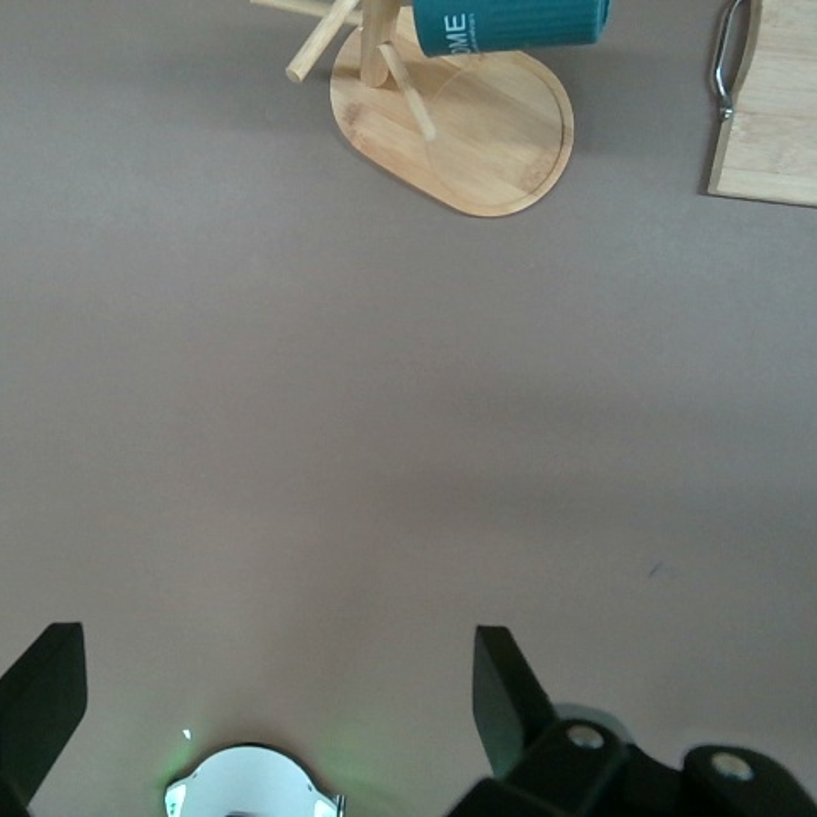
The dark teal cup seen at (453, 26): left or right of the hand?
right
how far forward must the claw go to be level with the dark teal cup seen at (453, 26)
about 224 mm
